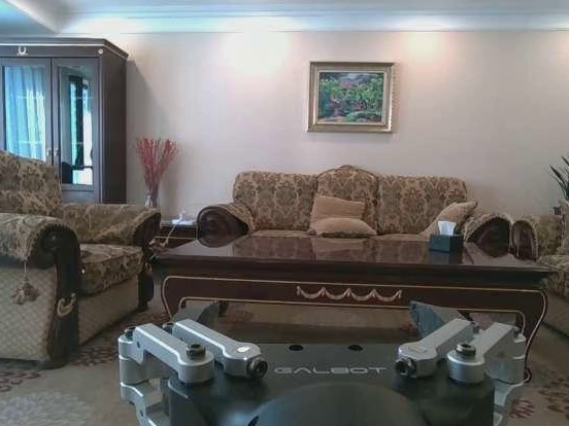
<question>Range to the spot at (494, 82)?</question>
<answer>3.632 m.</answer>
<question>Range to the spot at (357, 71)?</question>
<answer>3.760 m.</answer>
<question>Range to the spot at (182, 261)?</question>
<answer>1.795 m.</answer>
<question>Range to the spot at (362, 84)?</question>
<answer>3.763 m.</answer>
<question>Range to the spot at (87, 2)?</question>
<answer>3.886 m.</answer>
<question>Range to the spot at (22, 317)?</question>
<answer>1.724 m.</answer>
